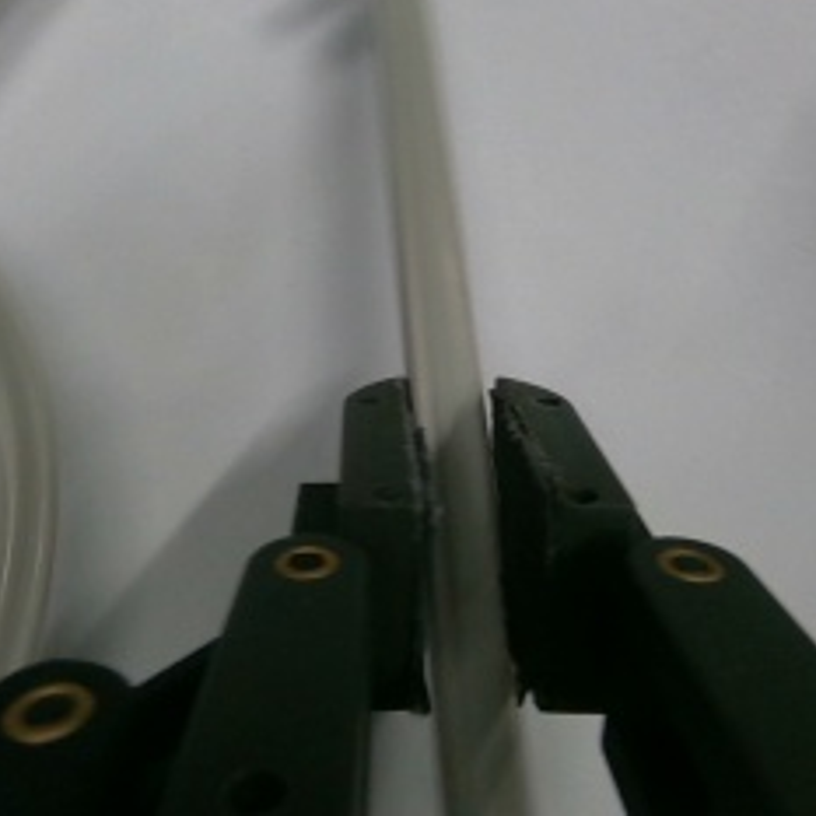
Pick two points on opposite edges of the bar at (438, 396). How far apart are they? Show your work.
True size ≈ 1.0 cm
Edge pixels: (414, 399), (484, 393)
Size in the image = √((484 - 414)² + (399 - 393)²) = 70 px
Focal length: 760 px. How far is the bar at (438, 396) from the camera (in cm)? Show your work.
Depth = focal length · true size / size in the image = 760 · 1.0 / 70 = 10.9 cm
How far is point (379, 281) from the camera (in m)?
0.139
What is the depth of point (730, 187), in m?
0.167
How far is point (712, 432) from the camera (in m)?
0.140
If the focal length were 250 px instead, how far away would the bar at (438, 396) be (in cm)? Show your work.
Depth = focal length · true size / size in the image = 250 · 1.0 / 70 = 3.6 cm
